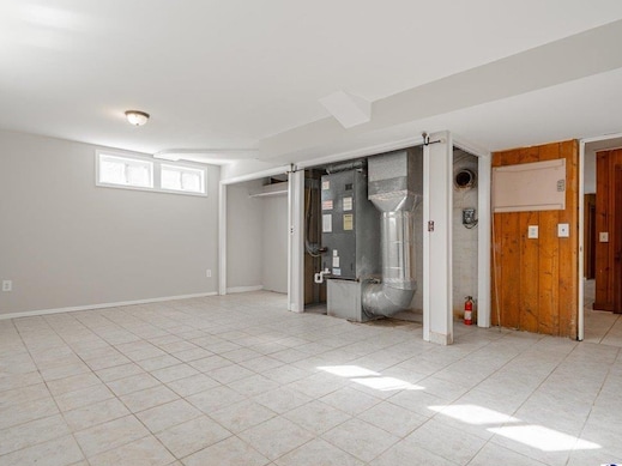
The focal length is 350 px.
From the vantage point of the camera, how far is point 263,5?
221 centimetres

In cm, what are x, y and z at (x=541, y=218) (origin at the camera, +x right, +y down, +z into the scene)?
(275, -17, 431)

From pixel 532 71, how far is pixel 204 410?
11.2 feet

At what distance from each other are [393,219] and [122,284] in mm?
4483

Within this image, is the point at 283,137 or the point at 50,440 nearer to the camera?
the point at 50,440

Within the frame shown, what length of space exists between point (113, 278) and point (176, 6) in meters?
4.70

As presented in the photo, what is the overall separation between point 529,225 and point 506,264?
55cm

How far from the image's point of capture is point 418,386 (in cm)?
270

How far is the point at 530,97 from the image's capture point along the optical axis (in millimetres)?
2896

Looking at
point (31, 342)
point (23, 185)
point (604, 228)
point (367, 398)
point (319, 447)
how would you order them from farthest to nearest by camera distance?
point (604, 228) → point (23, 185) → point (31, 342) → point (367, 398) → point (319, 447)

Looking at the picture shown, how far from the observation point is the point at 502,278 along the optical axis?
4.60 metres

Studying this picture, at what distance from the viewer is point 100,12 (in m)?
2.25

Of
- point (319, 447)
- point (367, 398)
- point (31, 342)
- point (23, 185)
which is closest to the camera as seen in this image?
point (319, 447)

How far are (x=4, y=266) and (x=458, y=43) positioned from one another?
594 centimetres

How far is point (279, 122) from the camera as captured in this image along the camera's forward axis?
4.52 metres

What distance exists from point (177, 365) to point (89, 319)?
2548 millimetres

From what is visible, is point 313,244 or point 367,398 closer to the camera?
point 367,398

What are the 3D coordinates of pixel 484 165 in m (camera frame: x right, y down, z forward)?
(2.25, -0.87, 4.64)

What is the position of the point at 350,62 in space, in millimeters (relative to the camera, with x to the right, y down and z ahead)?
(328, -1427, 2960)

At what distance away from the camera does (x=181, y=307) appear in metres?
5.65

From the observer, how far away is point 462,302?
4.93m

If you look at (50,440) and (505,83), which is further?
(505,83)

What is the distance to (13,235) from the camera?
4691mm
